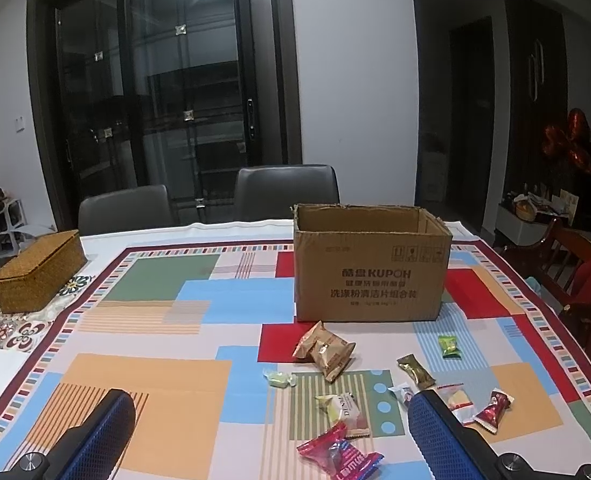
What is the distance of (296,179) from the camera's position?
3.962ft

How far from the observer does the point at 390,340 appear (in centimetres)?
46.8

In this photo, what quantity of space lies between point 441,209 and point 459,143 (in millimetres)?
782

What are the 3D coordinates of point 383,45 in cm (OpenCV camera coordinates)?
(43.9, -97.5, 139.7)

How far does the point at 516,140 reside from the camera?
2.208 meters

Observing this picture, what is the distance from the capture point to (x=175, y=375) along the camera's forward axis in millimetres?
406

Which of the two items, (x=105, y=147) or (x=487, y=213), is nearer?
(x=105, y=147)

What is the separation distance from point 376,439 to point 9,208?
93.36 inches

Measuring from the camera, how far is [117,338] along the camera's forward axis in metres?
0.478

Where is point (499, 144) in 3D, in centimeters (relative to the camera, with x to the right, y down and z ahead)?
(176.0, -90.1, 241.8)

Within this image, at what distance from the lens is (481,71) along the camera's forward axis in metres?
2.519

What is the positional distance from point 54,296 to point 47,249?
12.3cm

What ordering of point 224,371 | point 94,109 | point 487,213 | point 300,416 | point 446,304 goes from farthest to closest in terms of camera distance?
point 487,213 → point 94,109 → point 446,304 → point 224,371 → point 300,416

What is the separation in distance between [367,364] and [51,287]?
0.697 m

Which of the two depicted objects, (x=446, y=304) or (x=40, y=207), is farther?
(x=40, y=207)

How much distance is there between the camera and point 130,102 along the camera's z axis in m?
1.605

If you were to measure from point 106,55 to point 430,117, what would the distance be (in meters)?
3.500

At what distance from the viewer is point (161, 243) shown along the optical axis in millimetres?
860

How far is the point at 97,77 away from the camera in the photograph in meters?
1.545

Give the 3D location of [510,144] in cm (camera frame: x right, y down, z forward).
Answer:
(176.4, -86.1, 224.2)

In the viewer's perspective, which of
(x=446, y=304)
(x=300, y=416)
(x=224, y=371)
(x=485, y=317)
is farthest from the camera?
(x=446, y=304)

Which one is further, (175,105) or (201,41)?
(175,105)

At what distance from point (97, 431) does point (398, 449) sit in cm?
33.0
